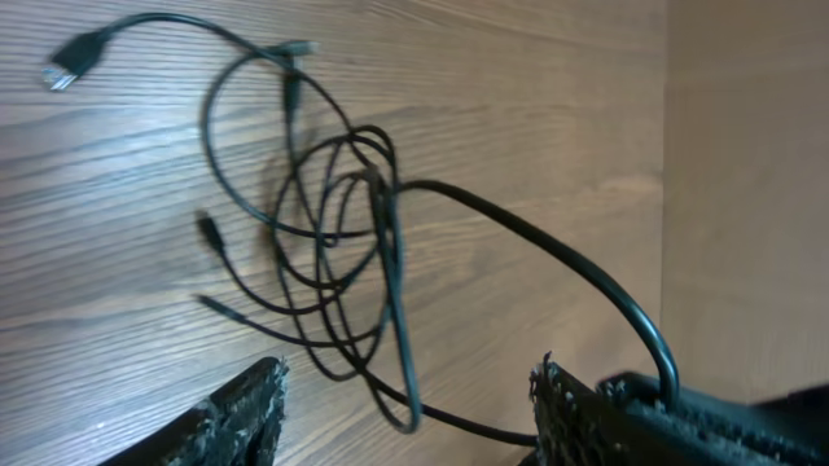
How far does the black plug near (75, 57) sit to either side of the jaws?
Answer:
8.0 inches to the left
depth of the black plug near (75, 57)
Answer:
about 9.8 inches
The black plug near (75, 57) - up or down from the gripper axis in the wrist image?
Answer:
up
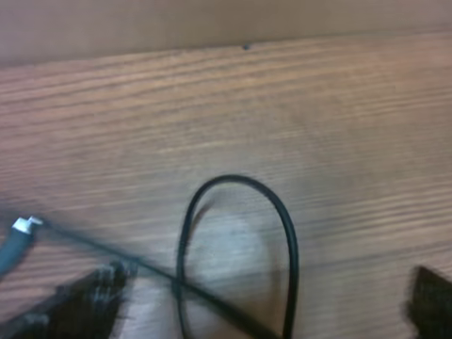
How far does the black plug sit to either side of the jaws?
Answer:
5.7 inches to the left
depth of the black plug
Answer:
about 6.6 inches
